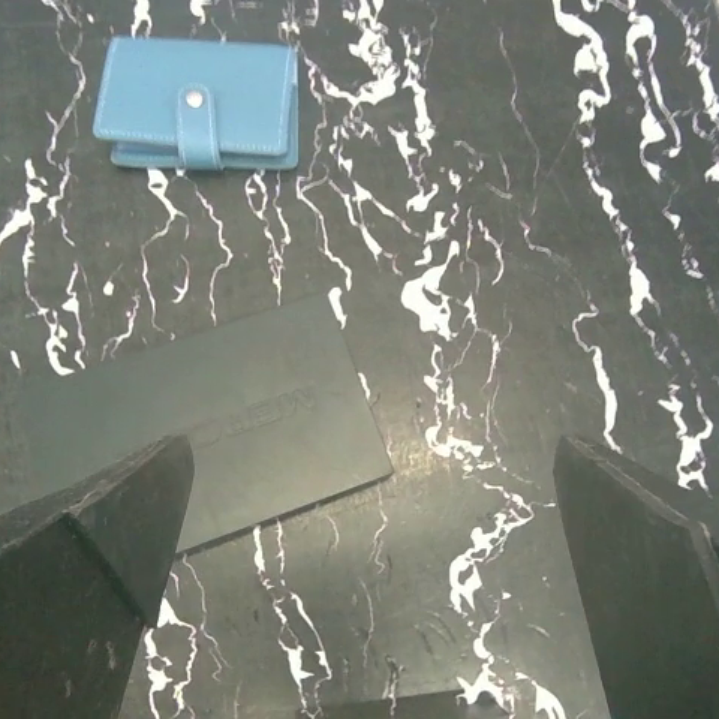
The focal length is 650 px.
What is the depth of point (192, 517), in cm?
31.3
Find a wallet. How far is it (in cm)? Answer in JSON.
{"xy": [199, 96], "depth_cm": 35.8}
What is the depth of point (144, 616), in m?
0.120
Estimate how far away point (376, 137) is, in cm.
38.8
